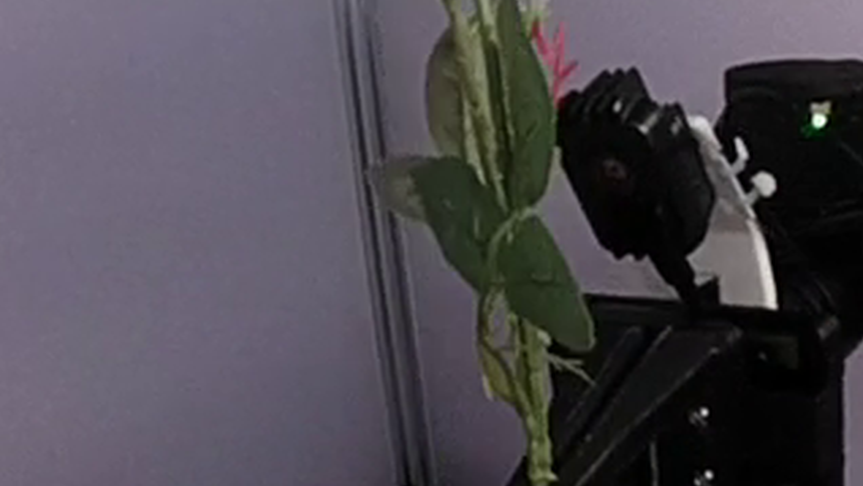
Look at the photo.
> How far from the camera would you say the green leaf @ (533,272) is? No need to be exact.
Roughly 23 cm
